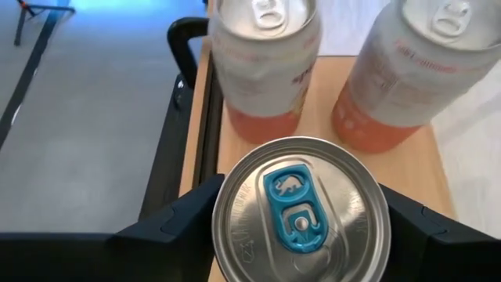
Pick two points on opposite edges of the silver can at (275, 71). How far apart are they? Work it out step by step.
Actual size ≈ 5.7 cm
Endpoints: (216, 71), (311, 71)
Size in the image = 311 - 216 = 95 px
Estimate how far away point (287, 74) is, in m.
0.14
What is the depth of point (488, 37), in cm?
11.5
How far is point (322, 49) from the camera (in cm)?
32.6
